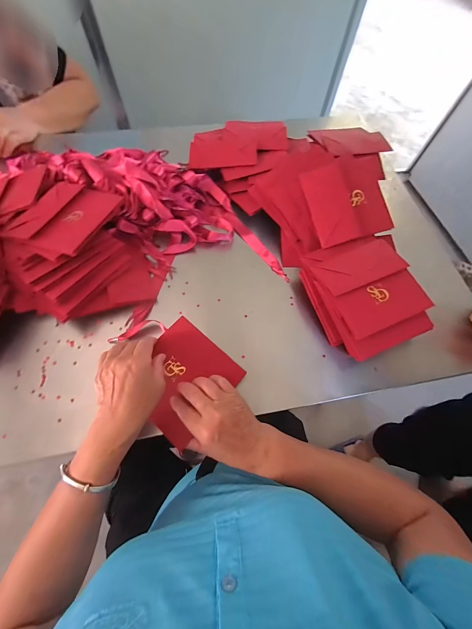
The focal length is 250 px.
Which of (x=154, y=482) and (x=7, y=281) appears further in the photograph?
(x=154, y=482)

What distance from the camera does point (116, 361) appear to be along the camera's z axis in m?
0.307

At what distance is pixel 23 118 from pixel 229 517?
2.926 ft

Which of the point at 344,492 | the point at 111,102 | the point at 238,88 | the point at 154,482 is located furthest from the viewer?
the point at 238,88

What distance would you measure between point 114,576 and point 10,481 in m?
1.262

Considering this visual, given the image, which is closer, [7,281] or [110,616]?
[110,616]

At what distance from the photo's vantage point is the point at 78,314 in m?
0.382

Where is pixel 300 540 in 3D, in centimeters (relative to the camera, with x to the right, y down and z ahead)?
(5.4, 19.0, 21.0)

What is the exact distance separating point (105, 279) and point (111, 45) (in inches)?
44.57

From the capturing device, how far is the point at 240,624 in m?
0.165

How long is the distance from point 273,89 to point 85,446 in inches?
63.05

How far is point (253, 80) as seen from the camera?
46.92 inches

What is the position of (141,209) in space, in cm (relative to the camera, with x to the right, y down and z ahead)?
(-17.1, -19.0, 45.3)

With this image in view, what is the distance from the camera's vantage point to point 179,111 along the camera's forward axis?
120.7 cm

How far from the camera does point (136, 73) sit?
1.048 meters

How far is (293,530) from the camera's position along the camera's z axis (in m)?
0.220

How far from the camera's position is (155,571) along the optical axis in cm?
21.1

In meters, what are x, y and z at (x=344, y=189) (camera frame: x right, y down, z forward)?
(0.190, -0.218, 0.437)

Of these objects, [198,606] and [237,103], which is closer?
[198,606]

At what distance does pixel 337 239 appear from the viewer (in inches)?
17.08

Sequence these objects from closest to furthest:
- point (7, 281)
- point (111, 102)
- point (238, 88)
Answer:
1. point (7, 281)
2. point (111, 102)
3. point (238, 88)

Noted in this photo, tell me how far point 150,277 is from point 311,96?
1.382 m

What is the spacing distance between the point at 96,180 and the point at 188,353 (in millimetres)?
368
